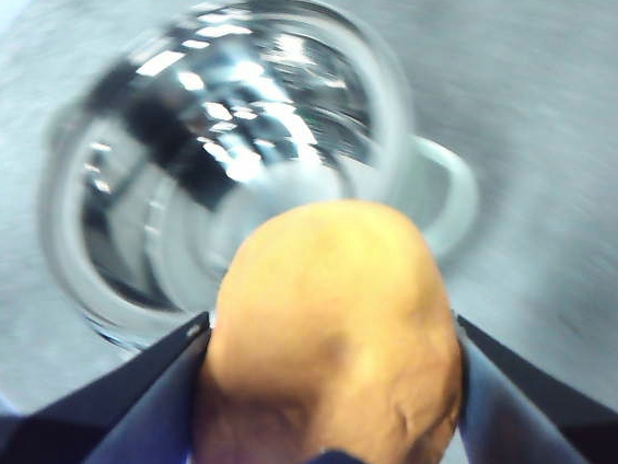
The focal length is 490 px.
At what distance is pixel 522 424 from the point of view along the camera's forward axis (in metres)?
0.087

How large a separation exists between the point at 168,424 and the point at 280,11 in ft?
0.946

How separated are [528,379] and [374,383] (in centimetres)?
3.1

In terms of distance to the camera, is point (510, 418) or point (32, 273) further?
point (32, 273)

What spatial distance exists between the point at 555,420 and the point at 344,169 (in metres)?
0.300

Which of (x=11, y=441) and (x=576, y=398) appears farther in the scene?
(x=576, y=398)

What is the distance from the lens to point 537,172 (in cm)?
36.9

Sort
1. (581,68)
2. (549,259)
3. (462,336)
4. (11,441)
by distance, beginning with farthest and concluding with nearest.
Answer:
(581,68), (549,259), (462,336), (11,441)

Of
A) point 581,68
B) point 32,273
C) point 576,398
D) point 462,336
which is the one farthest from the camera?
point 32,273

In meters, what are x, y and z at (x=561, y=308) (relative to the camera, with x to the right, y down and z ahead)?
(0.168, 0.051, 0.323)

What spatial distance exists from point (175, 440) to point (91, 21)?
68.8cm

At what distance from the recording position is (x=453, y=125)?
1.346 ft

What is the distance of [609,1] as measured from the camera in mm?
412

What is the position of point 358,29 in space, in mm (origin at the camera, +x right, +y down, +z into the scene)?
(30, -123, 297)

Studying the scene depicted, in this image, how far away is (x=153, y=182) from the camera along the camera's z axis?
1.262ft

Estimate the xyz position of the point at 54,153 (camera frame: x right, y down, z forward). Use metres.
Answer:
(-0.170, -0.052, 0.338)

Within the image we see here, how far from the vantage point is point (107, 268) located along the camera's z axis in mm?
316

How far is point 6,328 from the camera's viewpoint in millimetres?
473

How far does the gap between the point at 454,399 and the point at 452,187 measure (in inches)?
6.68

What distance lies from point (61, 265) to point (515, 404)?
0.916ft

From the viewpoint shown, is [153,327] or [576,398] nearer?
[576,398]

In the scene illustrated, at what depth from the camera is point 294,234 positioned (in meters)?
0.105

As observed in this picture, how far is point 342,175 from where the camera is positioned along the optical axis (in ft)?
1.212
